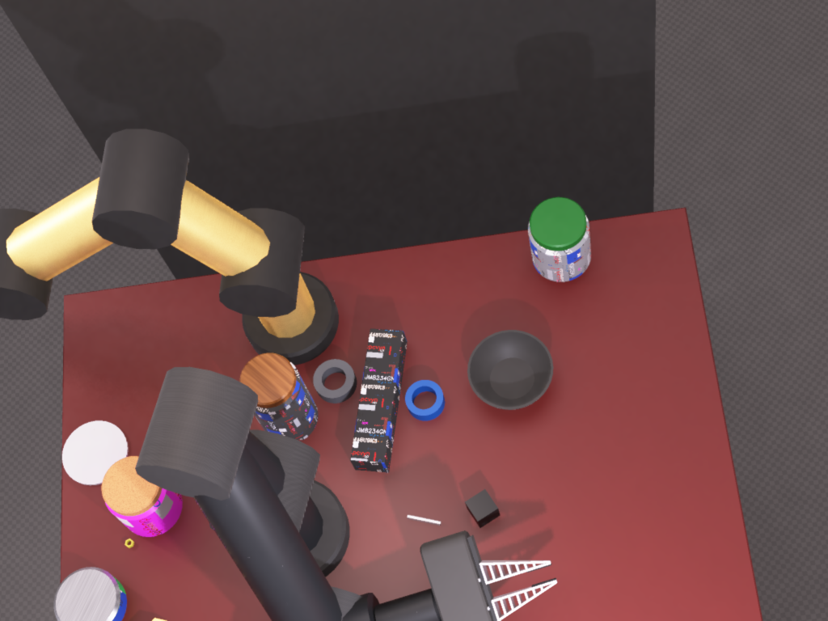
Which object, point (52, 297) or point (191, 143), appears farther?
point (52, 297)

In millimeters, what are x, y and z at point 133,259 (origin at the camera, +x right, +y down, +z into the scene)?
(-568, -104, 3095)

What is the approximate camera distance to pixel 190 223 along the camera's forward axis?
1739 mm

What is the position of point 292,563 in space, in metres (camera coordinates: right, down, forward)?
(-0.135, 0.280, 1.691)

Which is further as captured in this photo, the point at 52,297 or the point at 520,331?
the point at 52,297

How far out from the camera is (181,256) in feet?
8.954

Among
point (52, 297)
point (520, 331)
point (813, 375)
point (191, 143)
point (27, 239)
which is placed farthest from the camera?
point (52, 297)

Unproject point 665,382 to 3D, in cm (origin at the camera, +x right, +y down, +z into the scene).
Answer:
(31.8, 9.2, 193.4)

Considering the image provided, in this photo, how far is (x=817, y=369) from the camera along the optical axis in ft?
9.185

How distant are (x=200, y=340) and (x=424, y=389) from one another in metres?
0.317

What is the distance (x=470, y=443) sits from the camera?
76.24 inches

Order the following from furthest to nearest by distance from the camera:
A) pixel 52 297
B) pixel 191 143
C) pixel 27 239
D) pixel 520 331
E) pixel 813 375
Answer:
1. pixel 52 297
2. pixel 813 375
3. pixel 191 143
4. pixel 520 331
5. pixel 27 239

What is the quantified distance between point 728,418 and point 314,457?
48.96 inches

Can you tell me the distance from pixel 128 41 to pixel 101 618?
2.625 feet

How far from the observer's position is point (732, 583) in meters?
1.818

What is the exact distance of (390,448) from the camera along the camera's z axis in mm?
1932

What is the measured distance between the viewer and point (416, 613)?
177.0 cm

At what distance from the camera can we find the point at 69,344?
81.64 inches

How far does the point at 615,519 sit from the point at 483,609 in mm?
219

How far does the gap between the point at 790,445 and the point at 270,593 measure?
133.9 centimetres

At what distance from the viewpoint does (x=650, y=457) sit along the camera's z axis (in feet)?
6.222

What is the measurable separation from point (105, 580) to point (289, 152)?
32.53 inches
